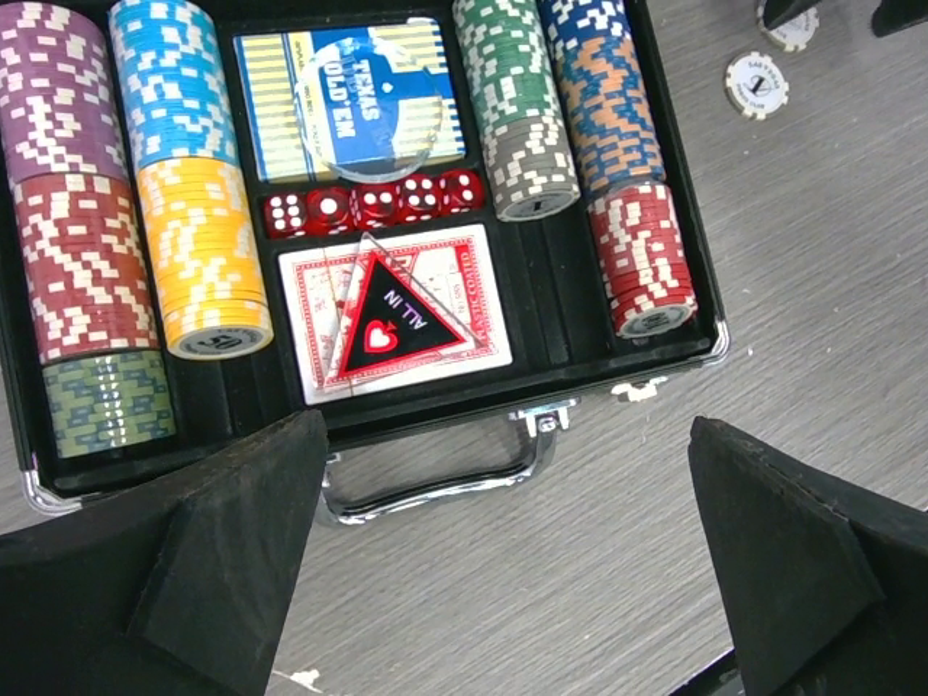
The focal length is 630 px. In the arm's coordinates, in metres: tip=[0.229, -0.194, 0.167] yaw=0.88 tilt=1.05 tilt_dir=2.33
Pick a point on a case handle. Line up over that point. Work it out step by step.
Case handle: pixel (544, 419)
Going straight down, the gripper lands at: (437, 438)
Error right in the picture: about 0.044 m
Error up in the picture: about 0.008 m
Picture right, in the arm's axes = (cos(yaw), sin(yaw)) = (cos(0.88), sin(0.88)) = (0.637, 0.771)
Picture up, in the arm's axes = (-sin(yaw), cos(yaw)) = (-0.771, 0.637)
Move = error right * picture right + error up * picture up = 0.044 * (0.637, 0.771) + 0.008 * (-0.771, 0.637) = (0.022, 0.039) m
Target = tip + move = (0.229, -0.194) + (0.022, 0.039) = (0.251, -0.155) m
Length of the move = sqrt(0.022^2 + 0.039^2) = 0.045 m
Already lined up (within 0.02 m)? 0.045 >= 0.02, so no
